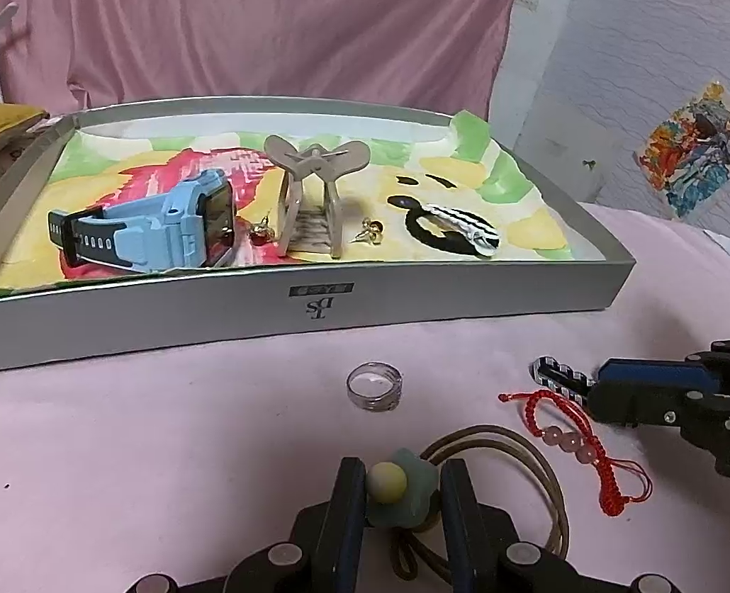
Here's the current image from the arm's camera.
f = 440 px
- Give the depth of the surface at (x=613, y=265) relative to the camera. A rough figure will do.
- 0.20 meters
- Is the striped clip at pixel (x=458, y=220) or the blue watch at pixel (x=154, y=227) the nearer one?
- the blue watch
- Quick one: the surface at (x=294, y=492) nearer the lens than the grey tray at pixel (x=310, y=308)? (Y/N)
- Y
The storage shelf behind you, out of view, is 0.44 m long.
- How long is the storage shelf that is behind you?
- The storage shelf is 0.44 m long.
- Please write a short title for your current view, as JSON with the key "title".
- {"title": "Sorting Small Accessories on a Pink Cloth"}
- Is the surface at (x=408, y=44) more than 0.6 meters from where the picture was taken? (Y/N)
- Y
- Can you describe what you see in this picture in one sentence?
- Small accessories, including a blue watch, a claw clip, a ring and a red braided bracelet, are in and around a shallow grey box lid on a pink-covered surface, with black gripper parts in view.
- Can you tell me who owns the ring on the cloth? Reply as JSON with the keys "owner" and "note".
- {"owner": null, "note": "I can't tell who owns the ring from a photo."}
